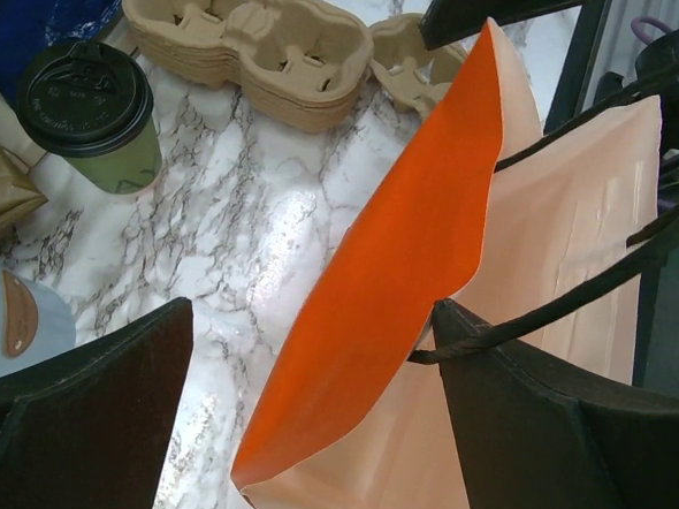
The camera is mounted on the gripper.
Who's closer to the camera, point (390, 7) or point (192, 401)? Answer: point (192, 401)
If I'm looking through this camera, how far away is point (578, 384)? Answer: 3.1 inches
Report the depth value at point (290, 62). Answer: 16.7 inches
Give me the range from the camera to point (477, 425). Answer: 4.3 inches
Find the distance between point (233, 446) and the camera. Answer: 14.1 inches
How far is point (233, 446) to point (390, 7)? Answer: 19.4 inches
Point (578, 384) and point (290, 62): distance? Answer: 16.1 inches
